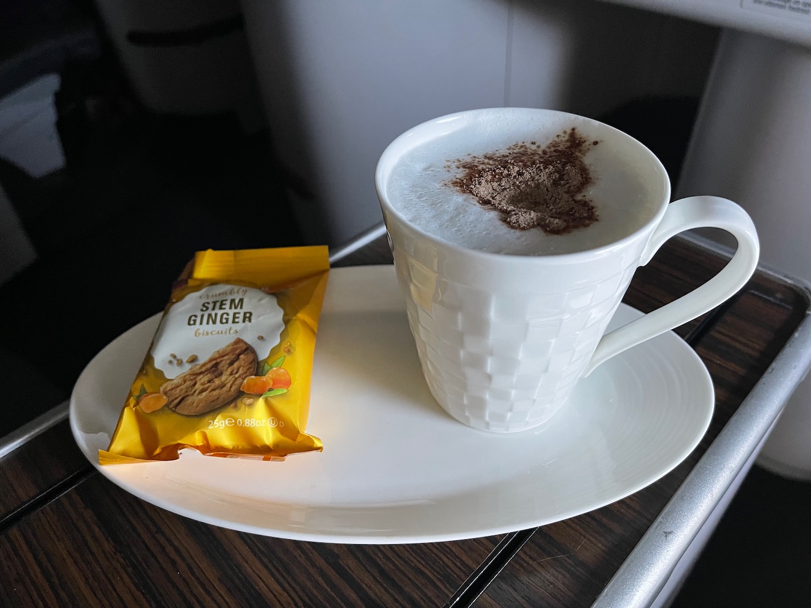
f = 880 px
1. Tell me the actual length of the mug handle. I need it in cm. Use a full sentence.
Tip to tip, the mug handle measures about 6.5 cm.
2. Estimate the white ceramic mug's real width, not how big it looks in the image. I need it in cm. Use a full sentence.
A grasp on the white ceramic mug requires a jaw opening of about 8.4 cm.
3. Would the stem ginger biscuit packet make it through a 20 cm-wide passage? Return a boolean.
true
